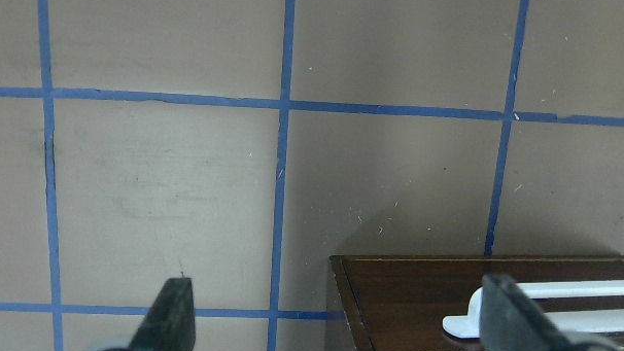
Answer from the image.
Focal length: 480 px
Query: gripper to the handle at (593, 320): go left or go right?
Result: Right
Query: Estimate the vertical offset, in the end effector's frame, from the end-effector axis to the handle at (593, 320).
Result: Down: 13 cm
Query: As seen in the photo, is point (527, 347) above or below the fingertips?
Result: Below
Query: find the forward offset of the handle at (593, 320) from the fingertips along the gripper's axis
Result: About 20 cm
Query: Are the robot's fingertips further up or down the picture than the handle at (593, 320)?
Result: Up
